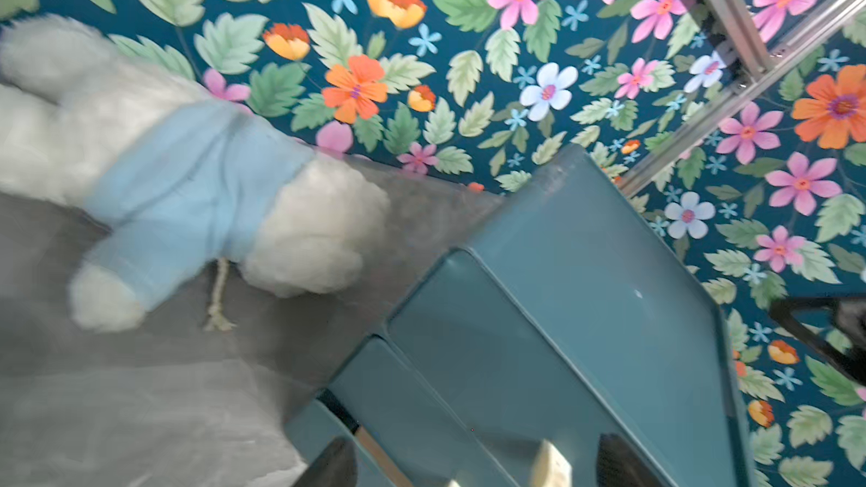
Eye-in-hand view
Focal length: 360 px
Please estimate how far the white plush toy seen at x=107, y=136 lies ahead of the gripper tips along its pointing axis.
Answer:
around 0.157m
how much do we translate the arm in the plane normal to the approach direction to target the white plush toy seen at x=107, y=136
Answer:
left by 0.223m; up by 0.046m
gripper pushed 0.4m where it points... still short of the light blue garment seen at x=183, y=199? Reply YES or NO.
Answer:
NO
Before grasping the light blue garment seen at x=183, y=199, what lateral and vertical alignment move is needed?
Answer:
left by 0.193m; up by 0.008m
